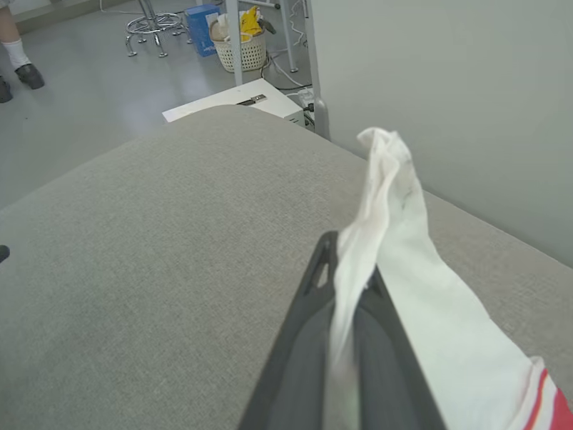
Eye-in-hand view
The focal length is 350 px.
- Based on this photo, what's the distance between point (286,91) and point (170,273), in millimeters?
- 1165 mm
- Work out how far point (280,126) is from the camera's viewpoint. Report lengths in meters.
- 0.58 m
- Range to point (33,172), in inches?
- 52 in
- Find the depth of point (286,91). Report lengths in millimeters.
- 1398 mm
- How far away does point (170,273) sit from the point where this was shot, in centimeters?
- 38 cm
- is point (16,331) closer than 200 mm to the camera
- No
